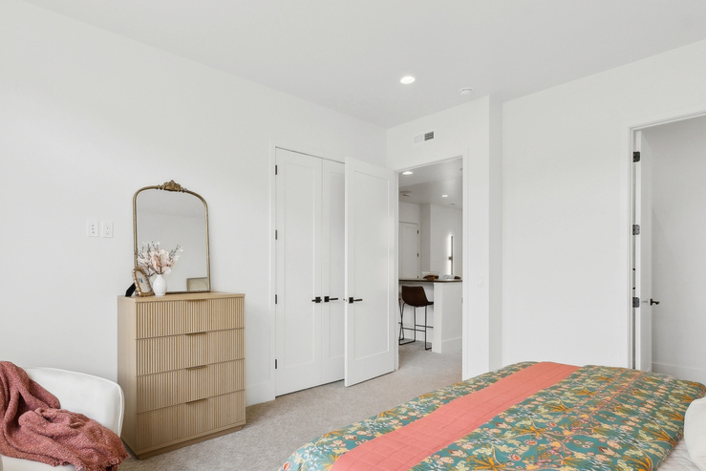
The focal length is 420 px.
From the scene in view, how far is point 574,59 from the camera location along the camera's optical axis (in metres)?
3.38

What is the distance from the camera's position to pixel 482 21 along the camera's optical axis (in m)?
2.81

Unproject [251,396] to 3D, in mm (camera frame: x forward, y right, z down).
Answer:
(3259, -846, 1329)

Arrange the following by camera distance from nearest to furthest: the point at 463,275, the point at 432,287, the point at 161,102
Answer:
the point at 161,102
the point at 463,275
the point at 432,287

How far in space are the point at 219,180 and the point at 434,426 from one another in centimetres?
249

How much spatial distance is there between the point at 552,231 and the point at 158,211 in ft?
10.5

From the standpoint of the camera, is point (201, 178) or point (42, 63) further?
point (201, 178)

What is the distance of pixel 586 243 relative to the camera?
11.8ft

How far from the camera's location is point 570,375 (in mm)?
2141

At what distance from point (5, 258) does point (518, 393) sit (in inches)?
108

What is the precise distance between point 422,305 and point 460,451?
4739 millimetres

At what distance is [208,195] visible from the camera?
313 centimetres

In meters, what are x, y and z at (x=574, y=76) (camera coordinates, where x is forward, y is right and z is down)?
(3.67, 1.74, -1.25)

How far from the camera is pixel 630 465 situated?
3.89 ft

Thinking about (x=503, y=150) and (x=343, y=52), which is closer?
(x=343, y=52)

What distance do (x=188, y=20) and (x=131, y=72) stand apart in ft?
1.82

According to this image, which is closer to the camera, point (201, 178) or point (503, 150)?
point (201, 178)

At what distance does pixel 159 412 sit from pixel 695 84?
4.17 metres

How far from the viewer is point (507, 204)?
13.3 ft

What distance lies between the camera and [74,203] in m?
2.42

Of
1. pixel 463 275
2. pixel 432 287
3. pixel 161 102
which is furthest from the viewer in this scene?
pixel 432 287

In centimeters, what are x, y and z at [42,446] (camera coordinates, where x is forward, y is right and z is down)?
(150, -127, 86)

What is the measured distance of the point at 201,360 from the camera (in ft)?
8.49
